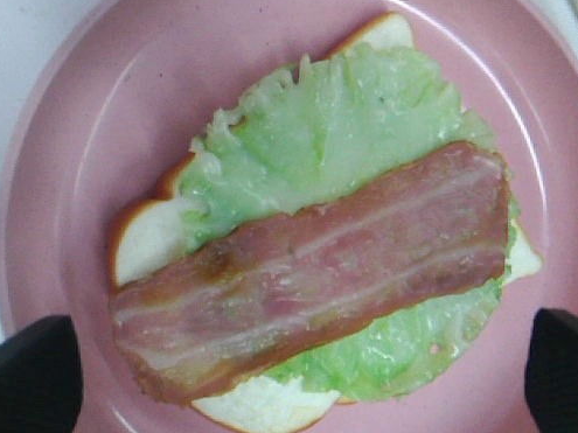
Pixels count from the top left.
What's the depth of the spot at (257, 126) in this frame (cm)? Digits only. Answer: 17.9
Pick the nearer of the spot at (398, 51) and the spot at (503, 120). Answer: spot at (398, 51)
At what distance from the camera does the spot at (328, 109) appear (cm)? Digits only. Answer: 18.1
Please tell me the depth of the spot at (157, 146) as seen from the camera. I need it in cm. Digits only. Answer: 19.2
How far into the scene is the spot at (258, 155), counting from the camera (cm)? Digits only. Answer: 17.9
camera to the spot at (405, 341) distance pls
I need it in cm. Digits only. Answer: 19.6
